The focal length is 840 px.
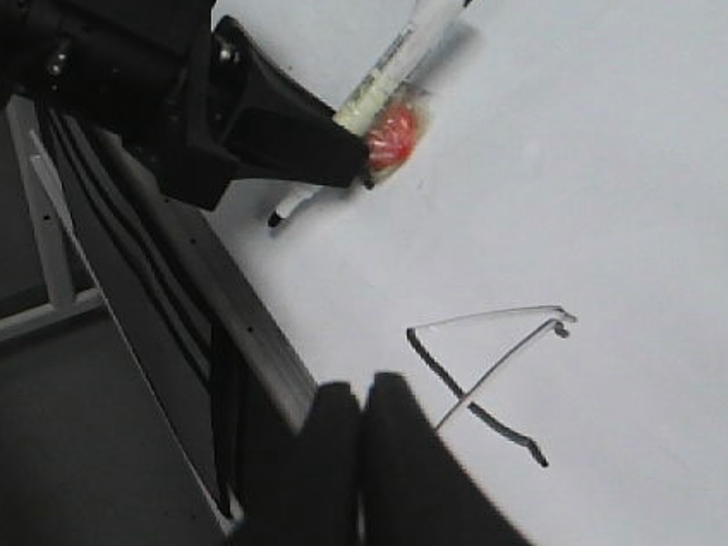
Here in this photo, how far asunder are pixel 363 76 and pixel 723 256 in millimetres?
185

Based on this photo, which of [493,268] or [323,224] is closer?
[493,268]

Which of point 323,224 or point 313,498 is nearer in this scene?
point 313,498

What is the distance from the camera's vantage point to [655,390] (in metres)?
0.287

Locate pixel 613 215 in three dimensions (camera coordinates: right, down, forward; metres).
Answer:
(0.092, -0.021, 0.309)

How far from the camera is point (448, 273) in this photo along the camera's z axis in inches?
13.45

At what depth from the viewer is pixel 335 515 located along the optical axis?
8.0 cm

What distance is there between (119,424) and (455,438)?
112.3 centimetres

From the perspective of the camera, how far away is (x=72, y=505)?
4.124ft

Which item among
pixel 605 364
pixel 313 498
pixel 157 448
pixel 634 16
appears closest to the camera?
pixel 313 498

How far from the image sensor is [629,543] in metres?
0.280

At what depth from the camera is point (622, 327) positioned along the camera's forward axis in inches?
11.72

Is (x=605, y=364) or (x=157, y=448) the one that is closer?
(x=605, y=364)

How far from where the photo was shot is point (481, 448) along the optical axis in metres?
0.316

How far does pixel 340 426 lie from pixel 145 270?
1.949 feet

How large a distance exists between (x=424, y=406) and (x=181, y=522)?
1.011 meters

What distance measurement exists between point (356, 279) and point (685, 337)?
13.8 cm

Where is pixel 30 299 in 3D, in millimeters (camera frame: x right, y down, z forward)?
(-542, 42, 1381)

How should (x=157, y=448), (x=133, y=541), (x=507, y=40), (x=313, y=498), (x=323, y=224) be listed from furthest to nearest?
(x=157, y=448), (x=133, y=541), (x=323, y=224), (x=507, y=40), (x=313, y=498)

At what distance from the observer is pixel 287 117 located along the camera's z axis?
0.322 m

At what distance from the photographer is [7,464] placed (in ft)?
4.233

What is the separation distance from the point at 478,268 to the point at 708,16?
127 millimetres

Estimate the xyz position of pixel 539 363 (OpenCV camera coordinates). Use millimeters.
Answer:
(65, 33, 312)
